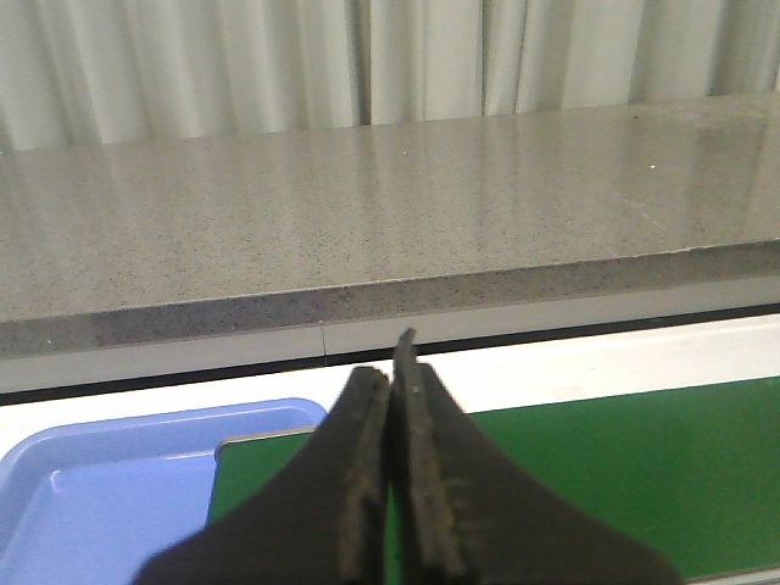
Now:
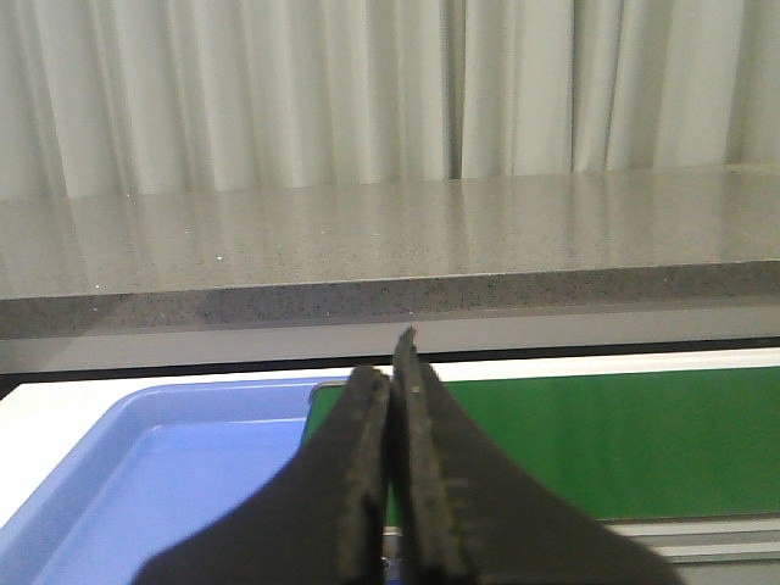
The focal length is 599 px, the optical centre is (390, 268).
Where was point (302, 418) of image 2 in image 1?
[212, 451]
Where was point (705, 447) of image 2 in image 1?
[596, 503]
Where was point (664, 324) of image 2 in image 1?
[566, 315]
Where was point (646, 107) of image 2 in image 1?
[557, 47]
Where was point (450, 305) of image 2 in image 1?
[360, 311]
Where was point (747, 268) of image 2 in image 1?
[643, 262]
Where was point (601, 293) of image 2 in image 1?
[508, 291]
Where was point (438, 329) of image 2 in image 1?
[347, 332]
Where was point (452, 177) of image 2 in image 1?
[362, 122]
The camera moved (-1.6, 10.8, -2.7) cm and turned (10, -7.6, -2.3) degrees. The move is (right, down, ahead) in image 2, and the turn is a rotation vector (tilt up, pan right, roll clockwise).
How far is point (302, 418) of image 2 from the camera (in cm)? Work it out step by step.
Match in image 1: (212, 451)
Lens distortion: small
Without the rotation = (212, 451) rotated by (-10, 7.6, 2.3) degrees = (277, 559)
Shift in y = 559 - 418 = 141 px
Pixels from centre = 559 - 268 = 291 px
Depth = (focal length * move down - pixels from centre * move ahead) / shift = (599 * 10.8 - 291 * (-2.7)) / 141 = (6469.2 - (-785.7)) / 141 = 7254.9 / 141 = 51.5 cm
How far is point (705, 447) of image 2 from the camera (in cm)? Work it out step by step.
Match in image 1: (596, 503)
Lens distortion: small
Without the rotation = (596, 503) rotated by (-10, 7.6, 2.3) degrees = (701, 665)
Shift in y = 665 - 447 = 218 px
Pixels from centre = 665 - 268 = 397 px
Depth = (focal length * move down - pixels from centre * move ahead) / shift = (599 * 10.8 - 397 * (-2.7)) / 218 = (6469.2 - (-1071.9)) / 218 = 7541.1 / 218 = 34.6 cm
